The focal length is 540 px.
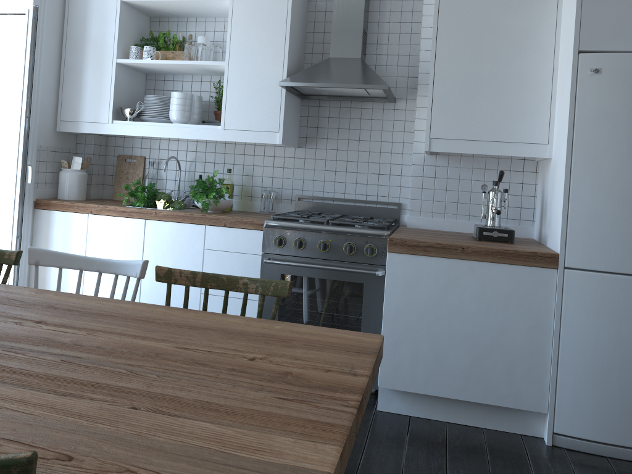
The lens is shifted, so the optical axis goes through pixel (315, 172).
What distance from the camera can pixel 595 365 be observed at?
7.97 feet

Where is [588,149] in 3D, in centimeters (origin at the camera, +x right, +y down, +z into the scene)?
(124, -10, 246)

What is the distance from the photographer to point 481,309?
2.57 meters

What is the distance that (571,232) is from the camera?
248cm

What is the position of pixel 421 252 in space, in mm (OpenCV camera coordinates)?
(512, 387, 2630)

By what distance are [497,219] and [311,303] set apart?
1102 mm

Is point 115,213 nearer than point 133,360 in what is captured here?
No

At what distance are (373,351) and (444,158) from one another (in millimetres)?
2071

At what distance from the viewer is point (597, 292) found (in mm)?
2436

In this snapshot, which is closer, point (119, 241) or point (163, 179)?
point (119, 241)

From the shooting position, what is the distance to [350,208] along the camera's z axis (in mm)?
3544

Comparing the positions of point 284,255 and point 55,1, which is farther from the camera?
point 55,1

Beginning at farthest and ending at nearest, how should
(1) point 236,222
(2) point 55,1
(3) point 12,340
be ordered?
(2) point 55,1 → (1) point 236,222 → (3) point 12,340

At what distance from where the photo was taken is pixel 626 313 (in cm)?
240

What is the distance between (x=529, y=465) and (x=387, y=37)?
8.17 ft

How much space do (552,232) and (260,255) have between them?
62.1 inches

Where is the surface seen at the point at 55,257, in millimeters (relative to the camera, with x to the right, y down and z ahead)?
(-910, 298, 1897)

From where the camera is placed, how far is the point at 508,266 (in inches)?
100

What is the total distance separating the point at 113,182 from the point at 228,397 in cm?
320

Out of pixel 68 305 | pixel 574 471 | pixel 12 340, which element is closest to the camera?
pixel 12 340

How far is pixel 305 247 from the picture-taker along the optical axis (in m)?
2.95

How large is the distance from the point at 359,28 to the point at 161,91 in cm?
150

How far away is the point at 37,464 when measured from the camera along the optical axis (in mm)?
780
